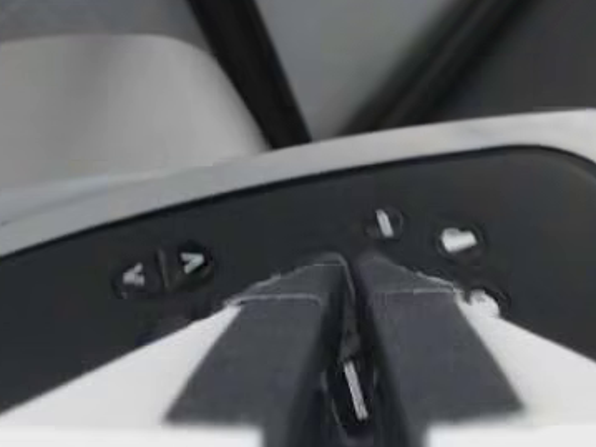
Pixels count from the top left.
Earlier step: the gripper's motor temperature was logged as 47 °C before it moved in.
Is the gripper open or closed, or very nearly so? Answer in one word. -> Closed
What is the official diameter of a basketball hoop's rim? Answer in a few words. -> 18 inches (about 46 cm)
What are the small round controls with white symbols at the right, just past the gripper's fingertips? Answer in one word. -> Buttons
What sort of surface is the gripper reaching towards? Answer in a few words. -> A dark control panel
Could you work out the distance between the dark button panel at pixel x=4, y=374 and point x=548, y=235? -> About 11 centimeters.
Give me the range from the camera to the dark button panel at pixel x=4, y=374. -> About 21 centimeters.
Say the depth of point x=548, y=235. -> About 21 centimeters.
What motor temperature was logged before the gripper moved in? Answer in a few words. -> 47 °C
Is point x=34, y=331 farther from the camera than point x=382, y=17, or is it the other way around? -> Point x=382, y=17.
